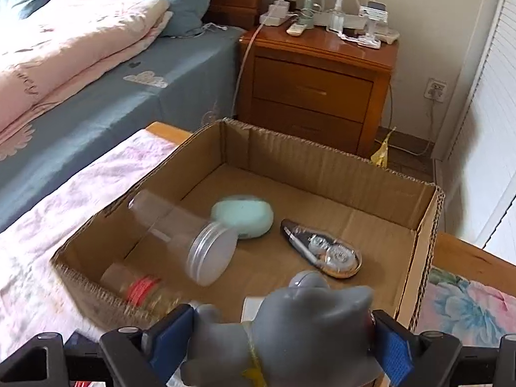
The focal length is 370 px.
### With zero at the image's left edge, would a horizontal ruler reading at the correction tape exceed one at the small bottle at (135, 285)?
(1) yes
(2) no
(1) yes

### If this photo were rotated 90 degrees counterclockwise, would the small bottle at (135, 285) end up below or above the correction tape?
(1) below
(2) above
(1) below

